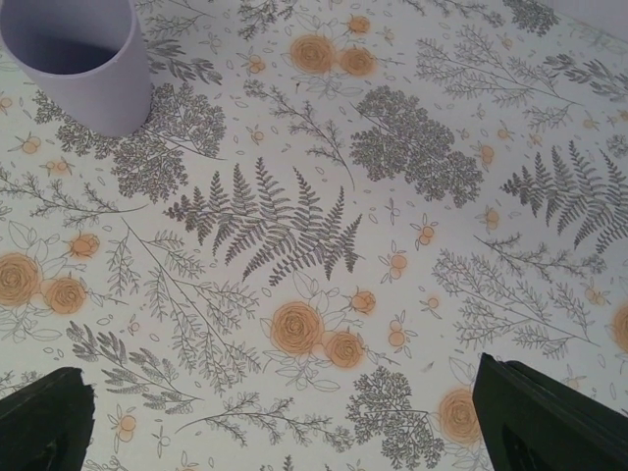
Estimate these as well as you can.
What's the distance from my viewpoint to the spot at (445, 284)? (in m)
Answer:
0.353 m
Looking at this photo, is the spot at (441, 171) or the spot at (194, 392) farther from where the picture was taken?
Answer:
the spot at (441, 171)
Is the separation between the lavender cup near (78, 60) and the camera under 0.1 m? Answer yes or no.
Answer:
no
